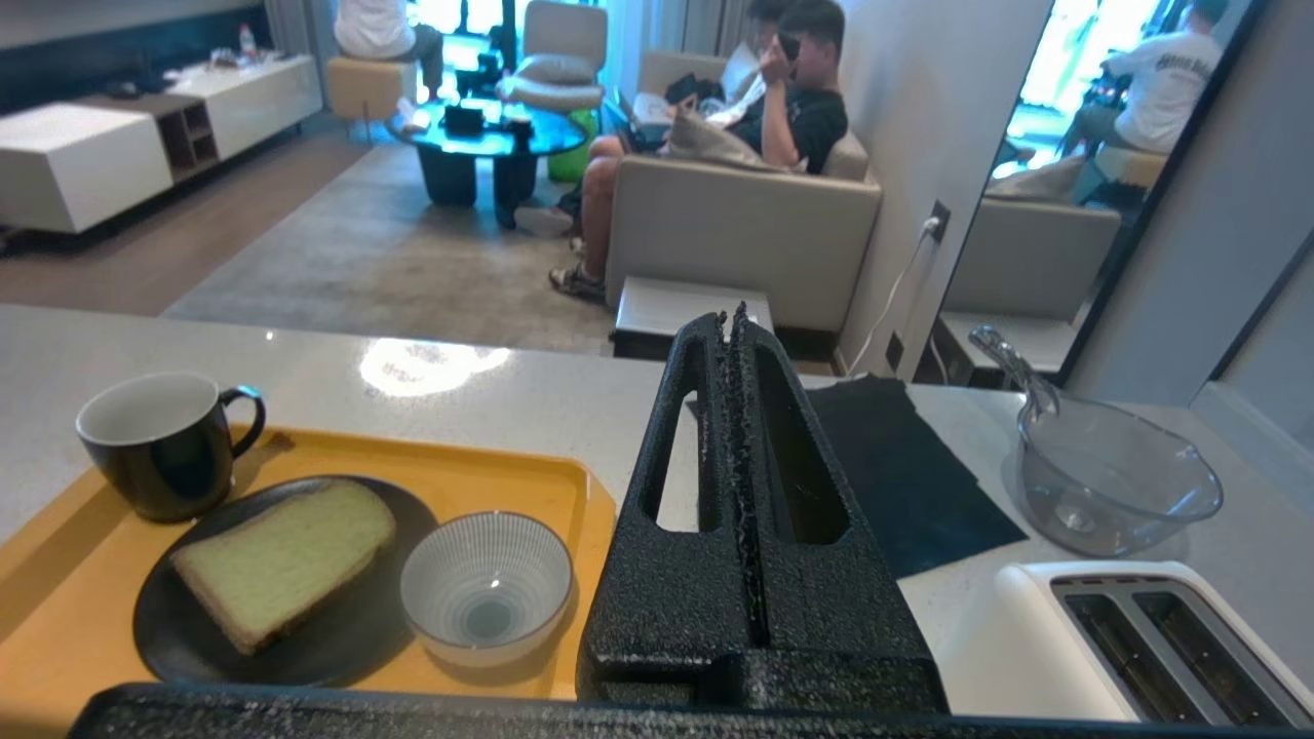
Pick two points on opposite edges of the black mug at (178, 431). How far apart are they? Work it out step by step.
True size ≈ 11.8 cm
Endpoints: (149, 374), (215, 505)
Size in pixels = √((215 - 149)² + (505 - 374)²) = 147 px
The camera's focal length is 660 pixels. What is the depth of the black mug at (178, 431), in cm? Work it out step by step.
Distance = focal length · true size / size in pixels = 660 · 11.8 / 147 = 53.0 cm
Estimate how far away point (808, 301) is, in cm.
233.0
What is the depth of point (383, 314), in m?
2.33
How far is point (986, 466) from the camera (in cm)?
70.0
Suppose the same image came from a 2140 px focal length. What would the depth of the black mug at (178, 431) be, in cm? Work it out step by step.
Distance = focal length · true size / size in pixels = 2140 · 11.8 / 147 = 171.8 cm
